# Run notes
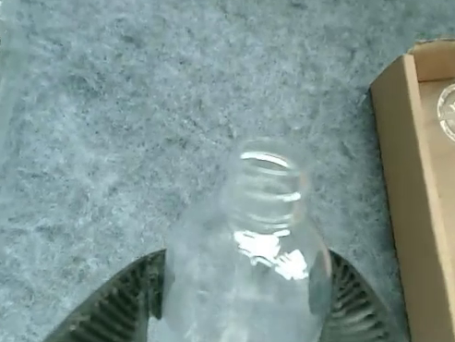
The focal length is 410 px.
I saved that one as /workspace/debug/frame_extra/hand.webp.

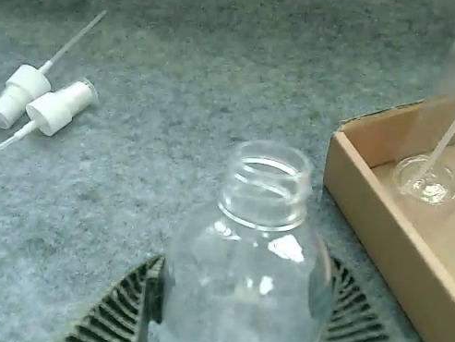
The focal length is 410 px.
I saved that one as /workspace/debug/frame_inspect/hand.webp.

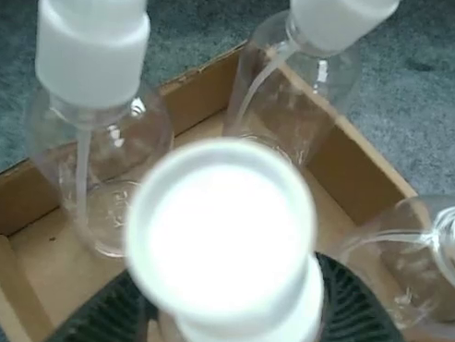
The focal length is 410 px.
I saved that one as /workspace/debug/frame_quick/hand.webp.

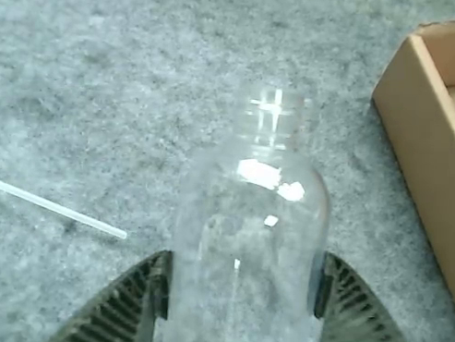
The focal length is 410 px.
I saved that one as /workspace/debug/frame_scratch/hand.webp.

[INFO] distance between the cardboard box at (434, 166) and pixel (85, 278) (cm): 14.2
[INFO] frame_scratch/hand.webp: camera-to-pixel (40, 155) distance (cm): 17.7
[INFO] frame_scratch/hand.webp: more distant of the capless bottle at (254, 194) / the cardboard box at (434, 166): cardboard box
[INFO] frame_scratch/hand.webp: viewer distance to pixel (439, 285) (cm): 17.0
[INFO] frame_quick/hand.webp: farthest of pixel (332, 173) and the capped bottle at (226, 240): pixel (332, 173)
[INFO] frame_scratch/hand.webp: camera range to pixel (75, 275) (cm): 15.7
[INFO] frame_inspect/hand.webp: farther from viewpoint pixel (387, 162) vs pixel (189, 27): pixel (189, 27)
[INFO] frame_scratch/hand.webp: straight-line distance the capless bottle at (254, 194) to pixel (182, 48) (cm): 11.2
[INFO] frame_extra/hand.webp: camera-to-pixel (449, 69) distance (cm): 22.0
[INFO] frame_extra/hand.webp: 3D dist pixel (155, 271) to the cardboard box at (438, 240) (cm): 13.2
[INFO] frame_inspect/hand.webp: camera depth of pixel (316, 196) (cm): 23.2
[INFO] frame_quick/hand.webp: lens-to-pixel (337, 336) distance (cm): 9.1
